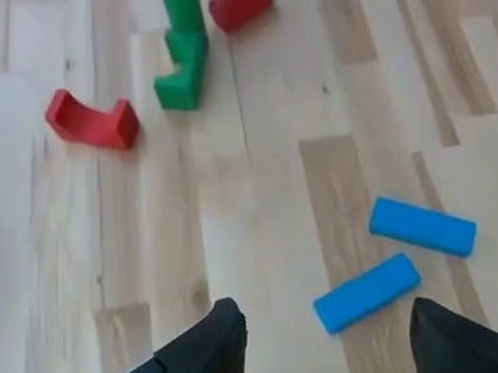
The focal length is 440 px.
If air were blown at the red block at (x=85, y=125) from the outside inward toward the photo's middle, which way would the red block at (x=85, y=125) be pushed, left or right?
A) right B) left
A
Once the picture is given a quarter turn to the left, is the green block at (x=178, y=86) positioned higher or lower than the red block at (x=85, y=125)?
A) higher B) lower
A
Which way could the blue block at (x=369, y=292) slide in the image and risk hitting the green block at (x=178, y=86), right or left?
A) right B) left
B
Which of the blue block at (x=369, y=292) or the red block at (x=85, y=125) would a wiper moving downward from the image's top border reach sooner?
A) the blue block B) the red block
B
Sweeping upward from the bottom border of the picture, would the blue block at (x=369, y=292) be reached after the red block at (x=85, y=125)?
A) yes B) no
B
